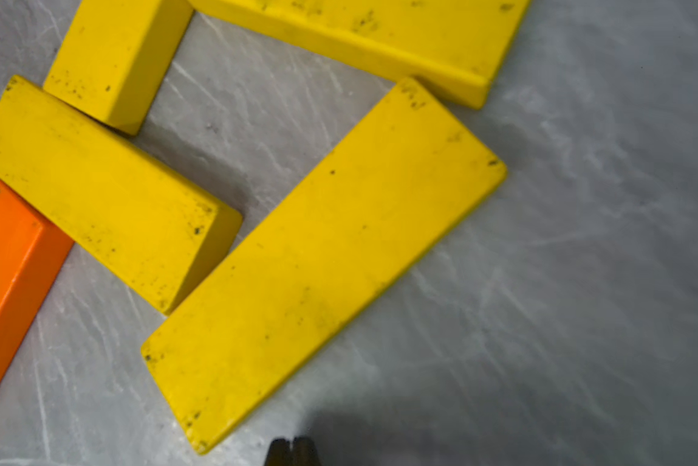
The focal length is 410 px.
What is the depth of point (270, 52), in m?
0.119
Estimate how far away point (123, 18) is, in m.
0.121
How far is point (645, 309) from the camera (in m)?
0.083
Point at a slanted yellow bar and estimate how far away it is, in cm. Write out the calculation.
Location: (321, 261)
Opposite edges: (172, 410), (460, 122)
Size in the image = sqrt((460 - 172)**2 + (410 - 122)**2) = 407 px
Actual size ~ 9.0 cm
Distance = focal length * actual size / size in the image = 410 * 9.0 / 407 = 9.1 cm
